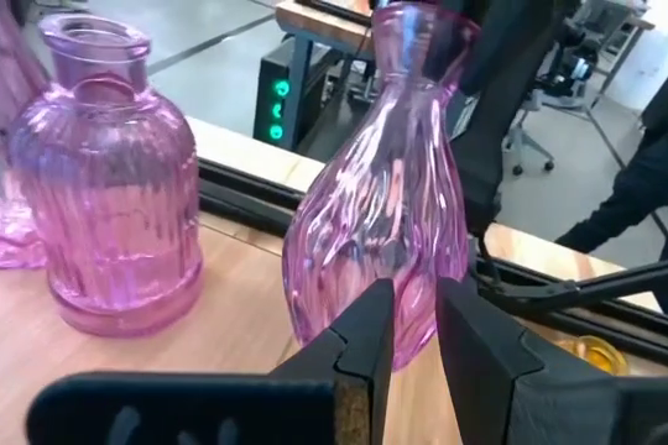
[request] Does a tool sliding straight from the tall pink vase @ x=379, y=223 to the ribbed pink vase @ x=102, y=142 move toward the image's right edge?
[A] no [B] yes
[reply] [A] no
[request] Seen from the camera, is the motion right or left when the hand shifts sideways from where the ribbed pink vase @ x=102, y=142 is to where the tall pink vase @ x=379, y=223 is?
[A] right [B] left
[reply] [A] right
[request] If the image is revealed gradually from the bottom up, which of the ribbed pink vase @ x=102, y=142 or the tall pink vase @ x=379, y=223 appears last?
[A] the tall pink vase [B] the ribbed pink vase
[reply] [B] the ribbed pink vase
